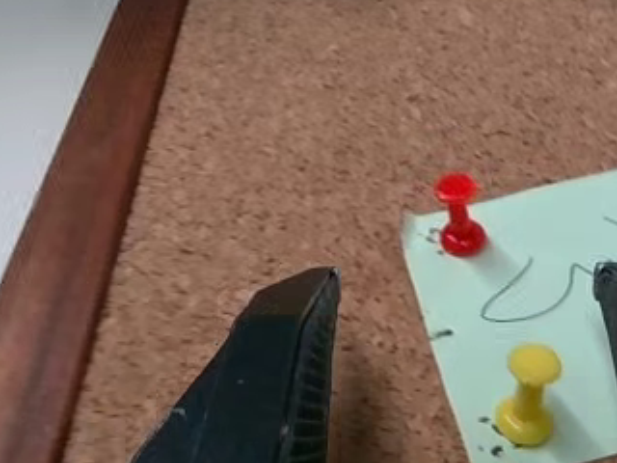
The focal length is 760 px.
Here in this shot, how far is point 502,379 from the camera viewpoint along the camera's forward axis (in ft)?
0.347

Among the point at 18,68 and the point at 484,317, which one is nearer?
the point at 484,317

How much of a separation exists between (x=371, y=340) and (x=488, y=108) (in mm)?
60

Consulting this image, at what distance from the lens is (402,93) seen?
6.20 inches

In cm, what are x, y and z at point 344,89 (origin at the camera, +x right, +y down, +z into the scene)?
(0.8, -3.0, 16.1)

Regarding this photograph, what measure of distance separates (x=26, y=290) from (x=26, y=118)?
2.72 inches

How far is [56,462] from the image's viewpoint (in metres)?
0.107

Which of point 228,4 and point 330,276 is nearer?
point 330,276

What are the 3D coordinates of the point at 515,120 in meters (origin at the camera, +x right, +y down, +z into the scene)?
(0.041, -0.022, 0.146)

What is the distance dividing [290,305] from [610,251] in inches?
2.21

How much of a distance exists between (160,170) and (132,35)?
5.3 cm

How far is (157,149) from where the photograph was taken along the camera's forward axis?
155 millimetres

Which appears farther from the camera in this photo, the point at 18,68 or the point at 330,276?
the point at 18,68

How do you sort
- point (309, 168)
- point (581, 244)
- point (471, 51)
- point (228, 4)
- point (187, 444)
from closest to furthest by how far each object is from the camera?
point (187, 444) → point (581, 244) → point (309, 168) → point (471, 51) → point (228, 4)

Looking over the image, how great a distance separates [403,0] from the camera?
18.5cm

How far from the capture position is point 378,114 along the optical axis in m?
0.153

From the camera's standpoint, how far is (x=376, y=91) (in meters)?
0.159

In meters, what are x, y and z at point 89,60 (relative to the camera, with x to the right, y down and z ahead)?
(-0.055, -0.044, 0.199)

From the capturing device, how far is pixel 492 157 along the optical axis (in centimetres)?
14.0

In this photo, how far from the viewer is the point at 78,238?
0.137 m

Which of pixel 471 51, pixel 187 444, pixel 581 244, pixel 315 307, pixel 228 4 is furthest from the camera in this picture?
pixel 228 4

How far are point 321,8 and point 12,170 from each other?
0.265ft

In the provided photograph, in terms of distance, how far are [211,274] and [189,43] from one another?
7.7cm
